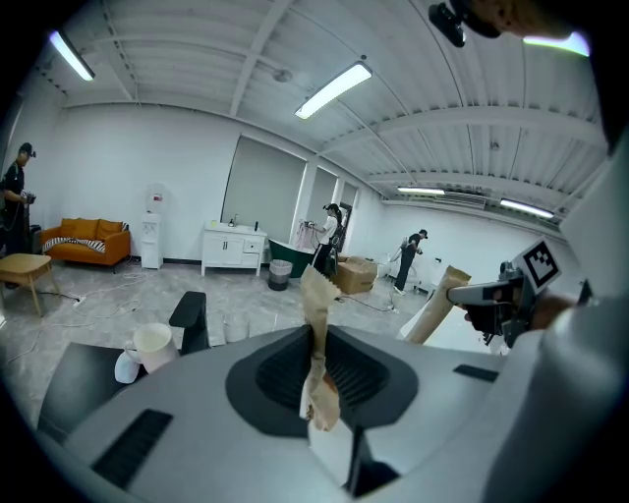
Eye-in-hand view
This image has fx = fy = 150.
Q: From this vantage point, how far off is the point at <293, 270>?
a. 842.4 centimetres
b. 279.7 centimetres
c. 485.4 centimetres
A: b.
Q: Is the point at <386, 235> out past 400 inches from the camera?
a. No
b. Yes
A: a.
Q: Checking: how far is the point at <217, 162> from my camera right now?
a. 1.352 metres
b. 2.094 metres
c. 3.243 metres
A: b.
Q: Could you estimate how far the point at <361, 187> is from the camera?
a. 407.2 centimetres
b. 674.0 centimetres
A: a.
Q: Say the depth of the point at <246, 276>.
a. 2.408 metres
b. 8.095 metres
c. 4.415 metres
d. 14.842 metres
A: a.
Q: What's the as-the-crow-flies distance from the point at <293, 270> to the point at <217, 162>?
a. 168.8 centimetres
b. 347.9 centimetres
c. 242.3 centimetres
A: c.
